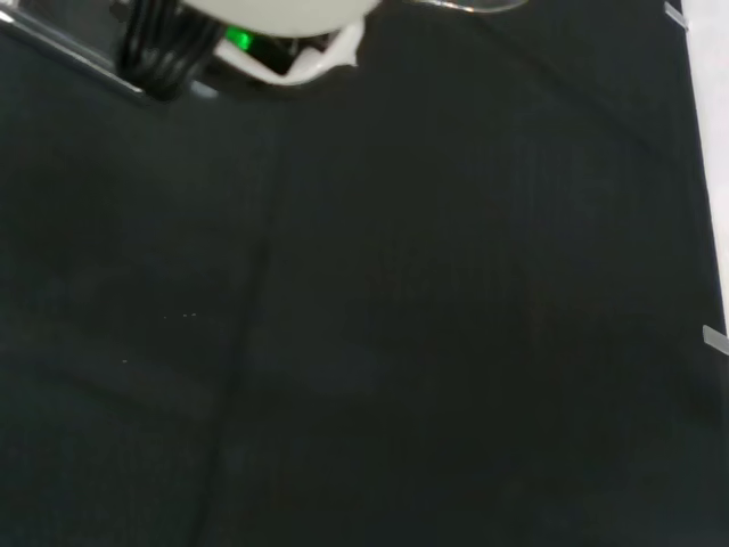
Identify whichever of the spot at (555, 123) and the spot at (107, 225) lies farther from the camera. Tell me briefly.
That would be the spot at (555, 123).
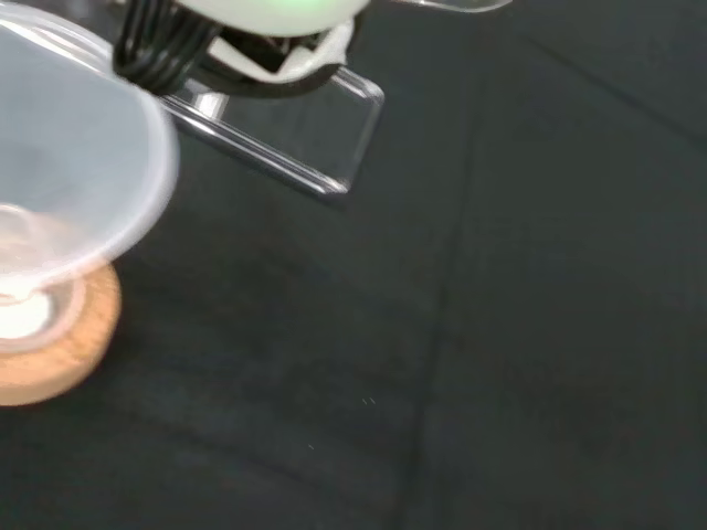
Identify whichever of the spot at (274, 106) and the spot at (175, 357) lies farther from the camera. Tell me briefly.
That would be the spot at (274, 106).
